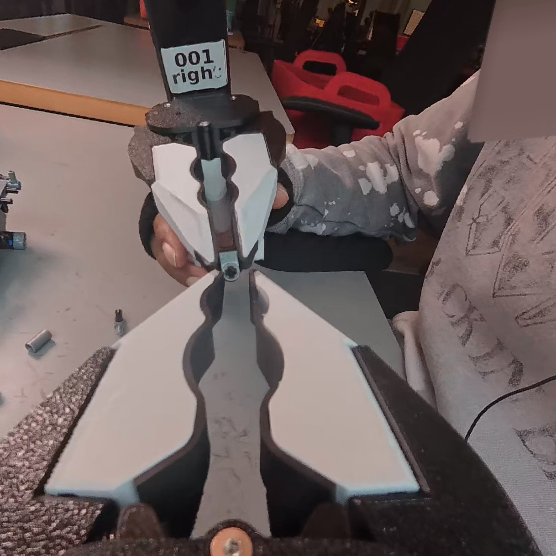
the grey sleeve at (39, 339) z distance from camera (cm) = 22.6
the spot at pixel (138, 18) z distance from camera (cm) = 231.7
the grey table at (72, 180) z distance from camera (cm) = 43.1
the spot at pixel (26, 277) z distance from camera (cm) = 28.0
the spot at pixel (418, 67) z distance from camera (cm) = 113.4
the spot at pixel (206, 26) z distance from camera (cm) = 22.6
